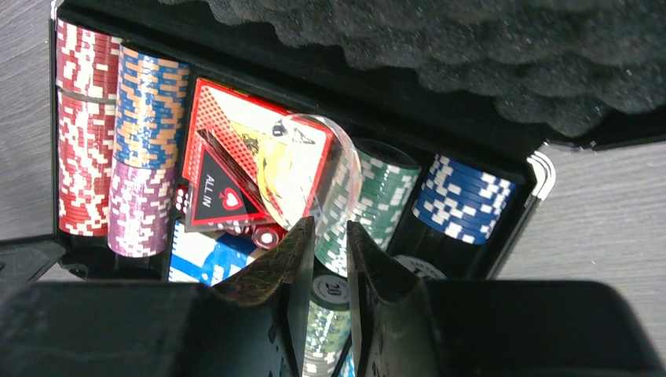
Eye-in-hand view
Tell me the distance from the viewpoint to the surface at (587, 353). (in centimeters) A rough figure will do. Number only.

3

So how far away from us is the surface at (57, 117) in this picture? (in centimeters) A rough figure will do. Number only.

23

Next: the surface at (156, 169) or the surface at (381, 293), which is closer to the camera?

surface at (381, 293)

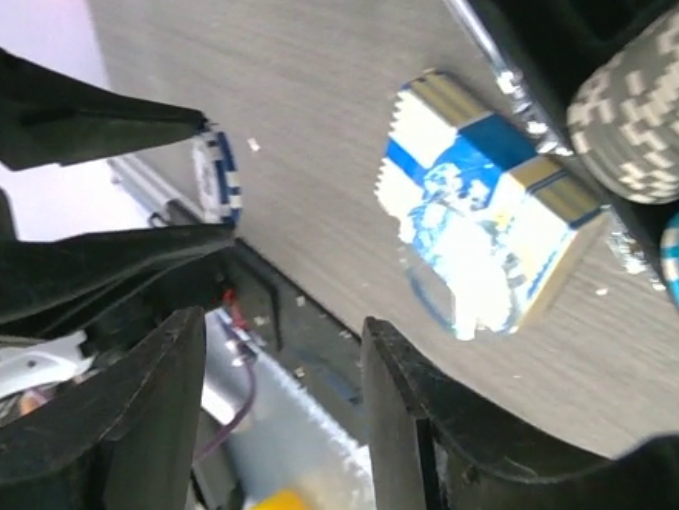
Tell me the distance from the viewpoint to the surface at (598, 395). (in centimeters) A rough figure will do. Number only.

28

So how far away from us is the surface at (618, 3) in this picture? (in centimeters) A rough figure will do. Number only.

19

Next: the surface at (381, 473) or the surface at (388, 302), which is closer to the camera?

surface at (381, 473)

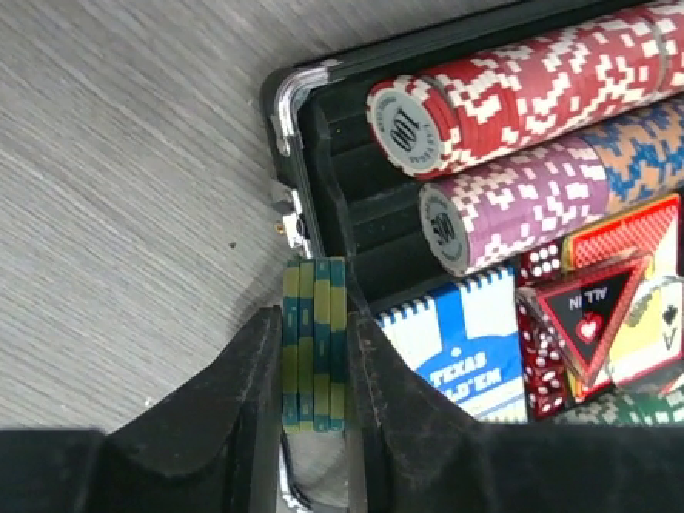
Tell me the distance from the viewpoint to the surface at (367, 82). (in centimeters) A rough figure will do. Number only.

24

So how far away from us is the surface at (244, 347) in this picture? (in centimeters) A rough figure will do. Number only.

12

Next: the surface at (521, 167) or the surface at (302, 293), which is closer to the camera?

surface at (302, 293)

